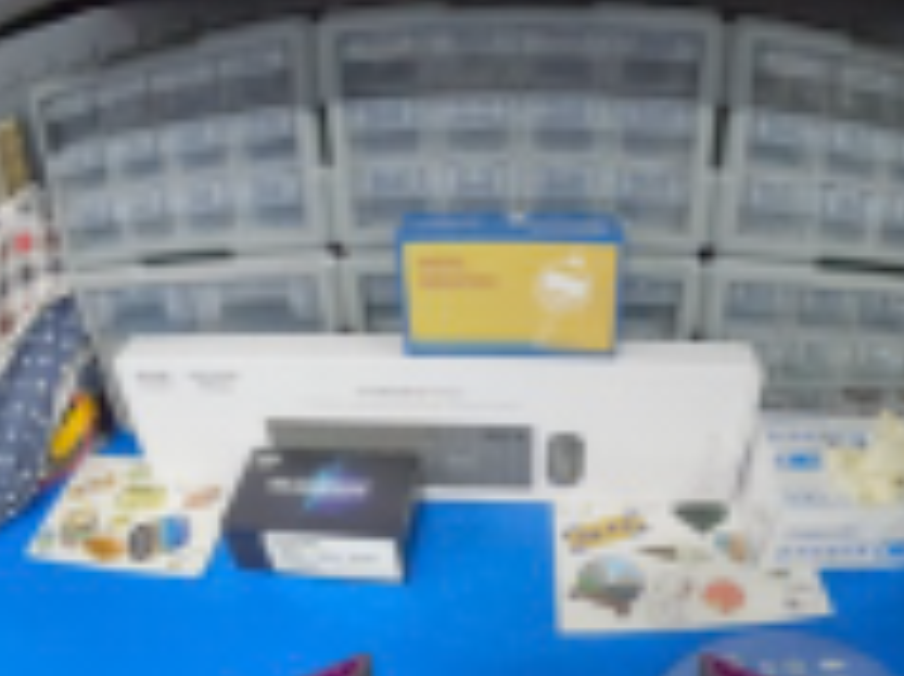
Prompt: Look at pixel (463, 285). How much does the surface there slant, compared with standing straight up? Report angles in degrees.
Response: 5

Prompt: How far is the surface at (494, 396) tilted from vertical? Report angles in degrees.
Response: 2

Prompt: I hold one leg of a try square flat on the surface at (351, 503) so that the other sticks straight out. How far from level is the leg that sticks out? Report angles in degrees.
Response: 88

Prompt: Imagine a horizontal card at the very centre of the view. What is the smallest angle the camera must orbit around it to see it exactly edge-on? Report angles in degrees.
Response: 30

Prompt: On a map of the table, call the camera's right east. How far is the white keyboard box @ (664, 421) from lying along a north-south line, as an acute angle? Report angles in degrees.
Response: 80

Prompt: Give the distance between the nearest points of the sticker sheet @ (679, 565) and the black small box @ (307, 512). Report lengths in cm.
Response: 11

